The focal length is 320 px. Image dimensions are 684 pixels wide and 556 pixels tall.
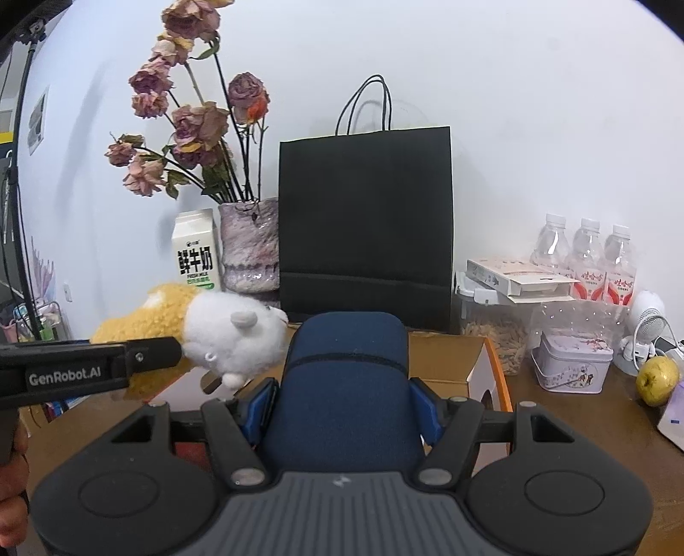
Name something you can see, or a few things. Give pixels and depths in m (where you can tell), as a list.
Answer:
- small fan [645,324]
- yellow-green fruit [656,380]
- dark blue soft case [342,385]: 0.116 m
- tin [573,364]: 0.331 m
- clear jar [496,334]

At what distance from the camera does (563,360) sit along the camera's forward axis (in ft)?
1.10

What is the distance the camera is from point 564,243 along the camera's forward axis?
0.39m

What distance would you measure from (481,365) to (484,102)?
0.40 m

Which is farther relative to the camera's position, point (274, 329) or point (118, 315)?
point (118, 315)

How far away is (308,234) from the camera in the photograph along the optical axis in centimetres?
44.8

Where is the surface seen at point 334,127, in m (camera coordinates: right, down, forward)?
(-0.014, -0.312, 0.484)

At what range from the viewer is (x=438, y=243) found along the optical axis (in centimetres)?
37.6

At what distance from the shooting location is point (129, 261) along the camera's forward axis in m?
0.81

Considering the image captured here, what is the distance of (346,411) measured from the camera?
0.347 ft

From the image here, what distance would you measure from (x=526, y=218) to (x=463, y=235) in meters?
0.11

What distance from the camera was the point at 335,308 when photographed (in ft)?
1.52

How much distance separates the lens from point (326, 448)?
94 mm

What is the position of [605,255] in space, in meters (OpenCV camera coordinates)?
(0.417, -0.085, 0.372)

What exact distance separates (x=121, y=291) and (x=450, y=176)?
102.8 cm

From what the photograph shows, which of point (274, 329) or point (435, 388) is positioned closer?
point (274, 329)

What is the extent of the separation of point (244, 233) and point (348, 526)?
47.6 centimetres

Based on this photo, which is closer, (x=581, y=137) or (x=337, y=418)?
(x=337, y=418)
